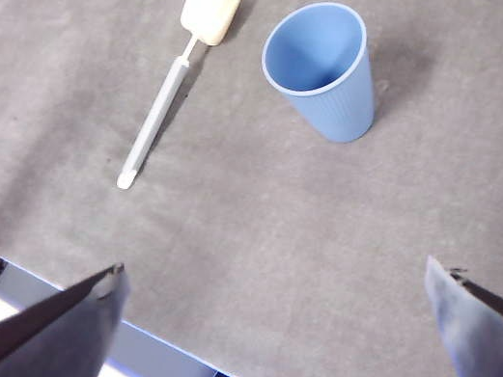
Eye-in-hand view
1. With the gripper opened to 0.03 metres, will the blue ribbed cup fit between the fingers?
Nope.
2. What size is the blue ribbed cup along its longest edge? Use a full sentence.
At full length, the blue ribbed cup measures close to 0.110 metres.
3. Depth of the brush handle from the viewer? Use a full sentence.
Measured from the camera, the brush handle is 0.503 metres away.
